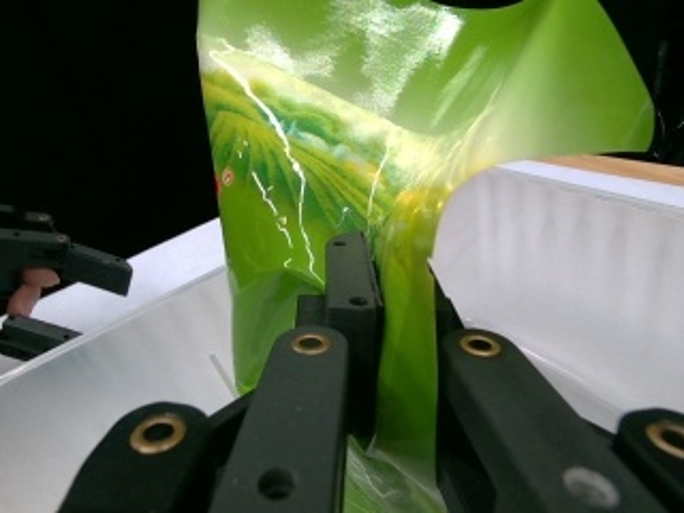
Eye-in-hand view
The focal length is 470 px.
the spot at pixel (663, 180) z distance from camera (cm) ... 37.3
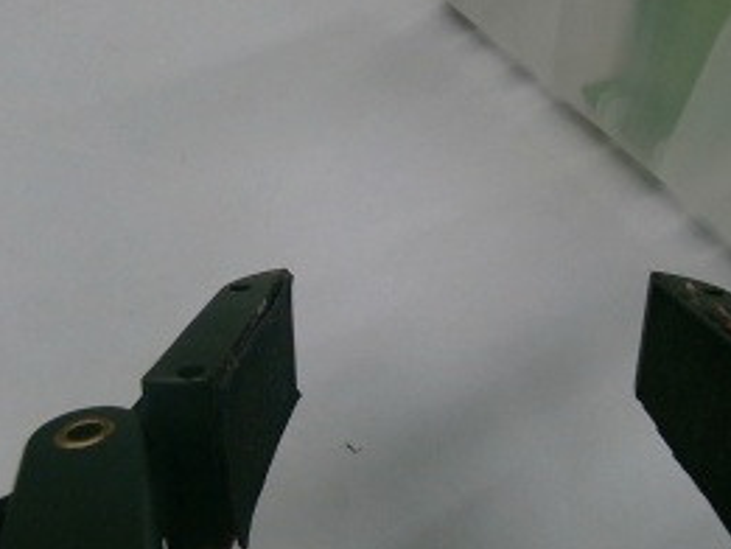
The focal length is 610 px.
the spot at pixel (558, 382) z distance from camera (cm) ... 15.7
